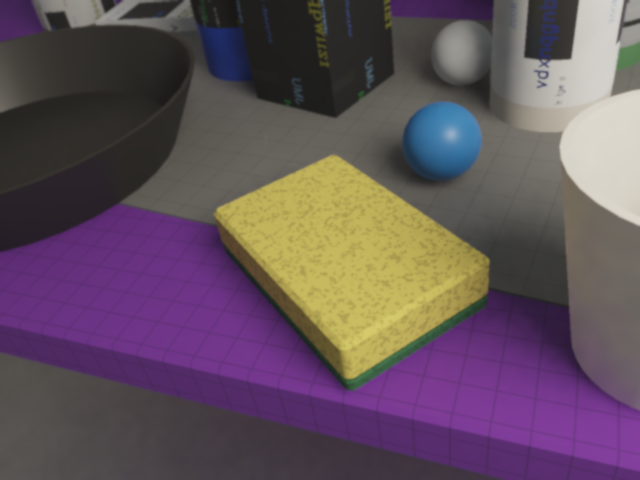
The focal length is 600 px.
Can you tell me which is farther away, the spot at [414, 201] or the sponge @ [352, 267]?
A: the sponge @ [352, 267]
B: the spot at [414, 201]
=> B
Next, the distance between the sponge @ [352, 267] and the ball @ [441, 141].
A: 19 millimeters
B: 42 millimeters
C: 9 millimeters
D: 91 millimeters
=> D
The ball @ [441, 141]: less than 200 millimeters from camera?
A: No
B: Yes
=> A
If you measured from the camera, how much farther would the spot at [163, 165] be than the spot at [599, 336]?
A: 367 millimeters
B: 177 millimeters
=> B
